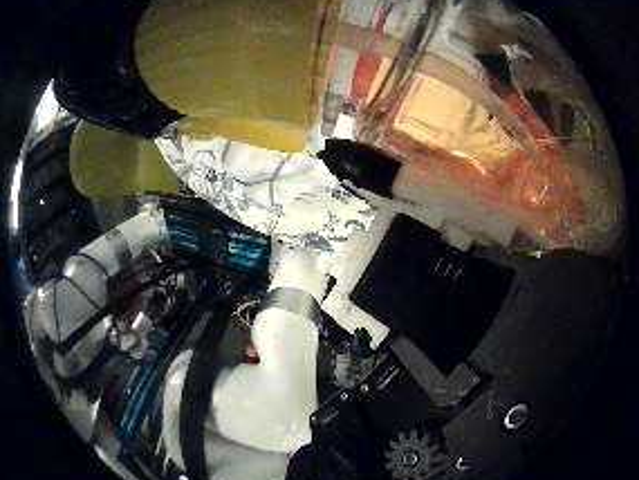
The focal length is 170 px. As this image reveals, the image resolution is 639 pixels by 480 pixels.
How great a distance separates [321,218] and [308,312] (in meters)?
0.14

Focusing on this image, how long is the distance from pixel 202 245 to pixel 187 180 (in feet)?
0.64

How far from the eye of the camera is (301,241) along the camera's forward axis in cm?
29.3

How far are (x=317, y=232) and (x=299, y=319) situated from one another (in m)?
0.14

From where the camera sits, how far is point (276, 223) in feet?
0.92

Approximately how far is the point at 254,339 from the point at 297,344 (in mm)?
59

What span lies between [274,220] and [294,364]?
213 millimetres

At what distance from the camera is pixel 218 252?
39.0 centimetres

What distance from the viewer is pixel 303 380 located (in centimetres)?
15.1

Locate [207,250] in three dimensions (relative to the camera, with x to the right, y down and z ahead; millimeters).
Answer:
(-291, 27, 392)

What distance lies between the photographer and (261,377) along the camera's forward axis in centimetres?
14.3

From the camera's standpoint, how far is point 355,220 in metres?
0.27

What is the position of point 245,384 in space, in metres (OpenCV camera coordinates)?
(-0.077, 0.151, 0.133)

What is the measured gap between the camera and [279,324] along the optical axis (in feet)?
0.65

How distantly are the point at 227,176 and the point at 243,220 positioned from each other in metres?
0.08

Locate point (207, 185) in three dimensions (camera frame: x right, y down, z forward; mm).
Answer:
(-194, -94, 252)

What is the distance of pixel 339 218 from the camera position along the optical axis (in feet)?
0.88

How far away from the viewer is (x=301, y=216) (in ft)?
0.89
